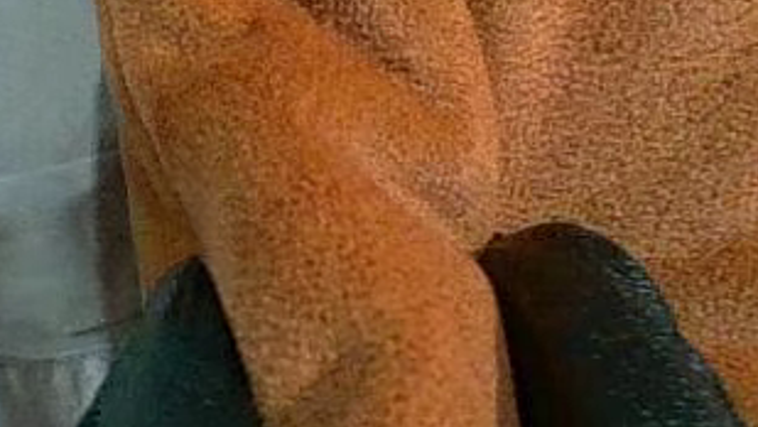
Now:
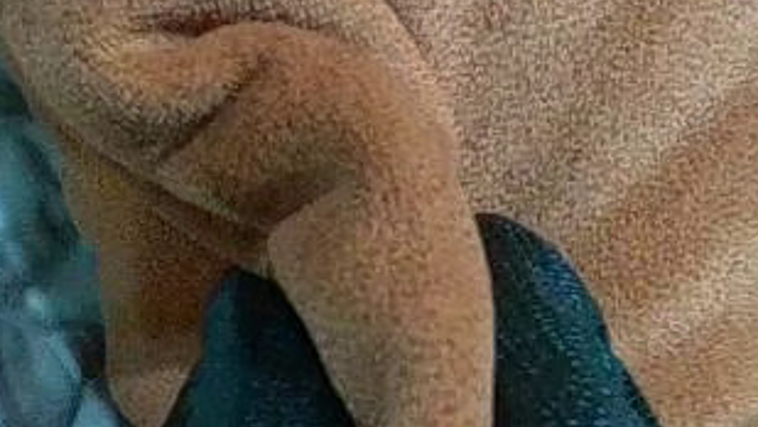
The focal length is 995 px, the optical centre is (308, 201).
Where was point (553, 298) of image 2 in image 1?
on the gripper
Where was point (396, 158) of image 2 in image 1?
moved
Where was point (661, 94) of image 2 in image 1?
moved
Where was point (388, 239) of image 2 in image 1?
moved
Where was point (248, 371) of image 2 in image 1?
on the gripper
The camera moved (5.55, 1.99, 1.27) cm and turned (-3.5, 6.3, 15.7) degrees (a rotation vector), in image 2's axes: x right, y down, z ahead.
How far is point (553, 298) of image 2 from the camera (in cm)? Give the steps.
Match in image 1: it moves with the camera, so can't triangulate
Depth by eye ~ 6.9 cm
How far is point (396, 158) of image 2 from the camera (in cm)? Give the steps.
Match in image 1: it moved, so can't triangulate
Depth by eye ~ 6.8 cm
